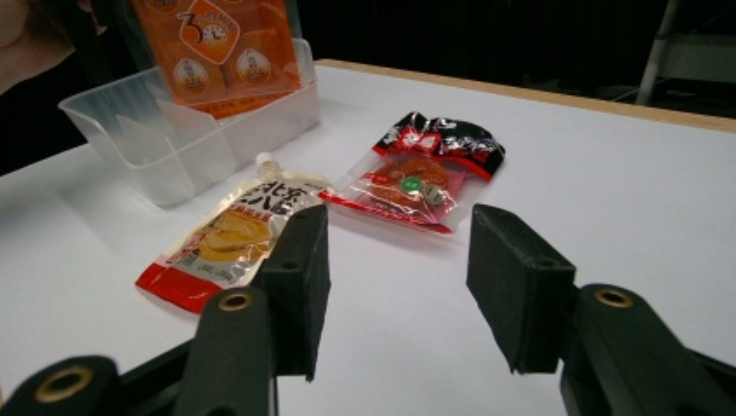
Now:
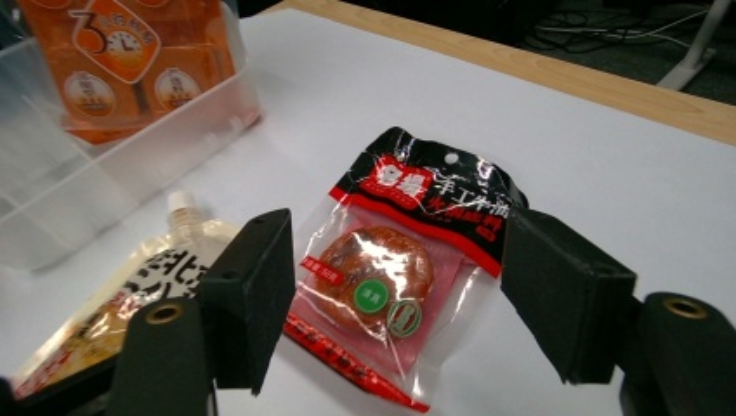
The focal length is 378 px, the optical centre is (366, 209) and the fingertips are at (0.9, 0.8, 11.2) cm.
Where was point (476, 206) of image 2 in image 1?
[471, 147]
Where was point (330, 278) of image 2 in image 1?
[383, 180]
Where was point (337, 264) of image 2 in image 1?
[386, 174]
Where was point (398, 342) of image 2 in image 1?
[430, 206]
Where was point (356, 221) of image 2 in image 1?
[393, 159]
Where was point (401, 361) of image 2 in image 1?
[433, 215]
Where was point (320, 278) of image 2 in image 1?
[376, 181]
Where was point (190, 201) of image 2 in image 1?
[273, 159]
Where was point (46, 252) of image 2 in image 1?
[172, 195]
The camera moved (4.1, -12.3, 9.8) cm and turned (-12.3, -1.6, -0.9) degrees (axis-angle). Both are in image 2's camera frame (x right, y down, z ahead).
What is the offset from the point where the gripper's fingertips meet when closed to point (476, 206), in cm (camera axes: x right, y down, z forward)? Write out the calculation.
In image 1: (471, 147)
Lens distortion: small
Corrected for the turn = (471, 147) rotated by (12.3, 1.6, 0.9) degrees = (491, 60)
Shift in y = 60 − 206 = -146 px
Pixels from centre = 60 − 209 = -149 px
Depth = (focal length × move down − pixels from centre × move ahead) / shift = (378 × (-12.3) − (-149) × 9.8) / (-146) = (-4649.4 − (-1460.2)) / (-146) = -3189.2 / (-146) = 21.8 cm
Right of the camera = (x − centre x) × depth / focal length = (476 − 366) × 21.8 / 378 = 6.3 cm
Down from the camera = (y − centre y) × depth / focal length = (206 − 209) × 21.8 / 378 = -0.2 cm
From the fingertips = (right, down, depth) − fingertips = (6.3, -0.2, 21.8) − (0.9, 0.8, 11.2) = (5.4, -1.0, 10.6) cm
Between the fingers? no
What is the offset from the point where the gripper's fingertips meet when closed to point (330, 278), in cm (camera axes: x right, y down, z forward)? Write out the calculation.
In image 1: (383, 180)
Lens distortion: small
Corrected for the turn = (383, 180) rotated by (12.3, 1.6, 0.9) degrees = (396, 96)
Shift in y = 96 − 278 = -182 px
Pixels from centre = 96 − 209 = -113 px
Depth = (focal length × move down − pixels from centre × move ahead) / shift = (378 × (-12.3) − (-113) × 9.8) / (-182) = (-4649.4 − (-1107.4)) / (-182) = -3542 / (-182) = 19.5 cm
Right of the camera = (x − centre x) × depth / focal length = (330 − 366) × 19.5 / 378 = -1.9 cm
Down from the camera = (y − centre y) × depth / focal length = (278 − 209) × 19.5 / 378 = 3.6 cm
From the fingertips = (right, down, depth) − fingertips = (-1.9, 3.6, 19.5) − (0.9, 0.8, 11.2) = (-2.8, 2.8, 8.3) cm
Between the fingers? no
